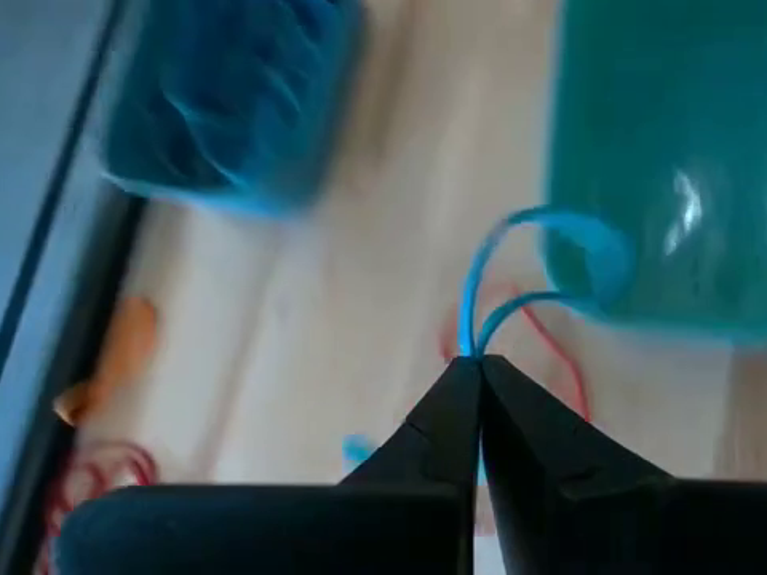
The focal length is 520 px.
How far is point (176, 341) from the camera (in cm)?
28.6
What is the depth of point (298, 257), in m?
0.272
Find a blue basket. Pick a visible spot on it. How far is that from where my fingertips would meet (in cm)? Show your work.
Where the fingertips would meet: pixel (482, 382), depth ≈ 11.0 cm
Blue basket: pixel (219, 138), depth ≈ 25.7 cm
Forward = object depth − fingertip depth = 25.7 − 11.0 = 14.7 cm
Right of the fingertips ≈ -11.7 cm
Down from the fingertips ≈ -9.6 cm
Total distance = √(forward² + right² + down²) = √(14.7² + (-11.7)² + (-9.6)²) = 21.1 cm
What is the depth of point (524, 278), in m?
0.237
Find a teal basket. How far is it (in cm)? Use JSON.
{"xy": [703, 154], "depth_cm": 22.0}
